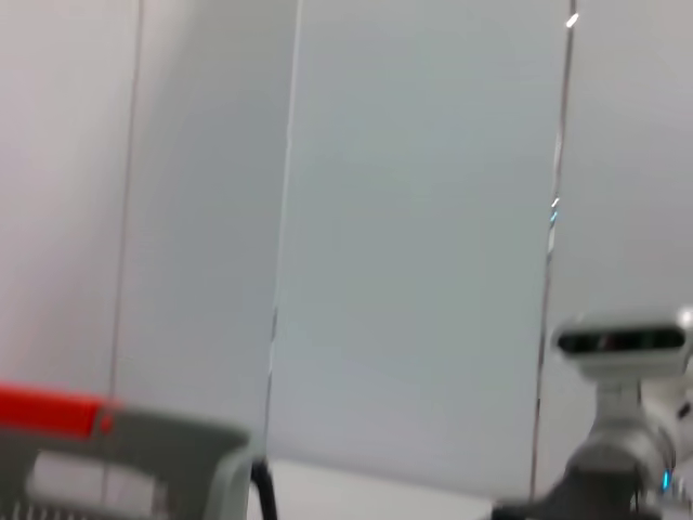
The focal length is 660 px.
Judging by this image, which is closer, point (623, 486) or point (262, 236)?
point (623, 486)

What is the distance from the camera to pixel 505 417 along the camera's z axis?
0.897m

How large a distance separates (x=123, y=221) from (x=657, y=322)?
46.6 centimetres

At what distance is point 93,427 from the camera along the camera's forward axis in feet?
1.355

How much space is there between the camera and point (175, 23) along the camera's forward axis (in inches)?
27.20

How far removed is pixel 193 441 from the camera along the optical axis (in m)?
0.388

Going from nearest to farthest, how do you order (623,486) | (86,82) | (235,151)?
(623,486)
(86,82)
(235,151)

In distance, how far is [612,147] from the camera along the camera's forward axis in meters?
0.872

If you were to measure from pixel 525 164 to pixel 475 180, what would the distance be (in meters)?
0.069

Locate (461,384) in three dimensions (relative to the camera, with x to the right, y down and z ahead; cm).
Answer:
(17.0, 16.6, 91.6)

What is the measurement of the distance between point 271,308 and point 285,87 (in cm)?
32.2

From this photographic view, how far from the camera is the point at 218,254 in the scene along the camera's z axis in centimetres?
80.6

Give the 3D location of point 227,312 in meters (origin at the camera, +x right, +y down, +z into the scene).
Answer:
(-0.142, 0.061, 0.841)

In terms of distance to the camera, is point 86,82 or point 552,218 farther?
point 552,218

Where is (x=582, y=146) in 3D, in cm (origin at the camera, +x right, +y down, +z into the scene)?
(32.2, -15.7, 88.2)

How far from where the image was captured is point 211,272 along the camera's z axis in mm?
795

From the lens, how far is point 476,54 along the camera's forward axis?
0.923m

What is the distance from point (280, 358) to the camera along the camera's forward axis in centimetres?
99.2

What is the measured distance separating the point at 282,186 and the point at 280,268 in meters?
0.122

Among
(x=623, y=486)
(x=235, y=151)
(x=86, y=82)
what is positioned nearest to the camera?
(x=623, y=486)

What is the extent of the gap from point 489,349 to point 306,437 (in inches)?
11.72

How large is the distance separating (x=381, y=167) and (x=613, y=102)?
12.51 inches

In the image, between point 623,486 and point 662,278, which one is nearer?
point 623,486
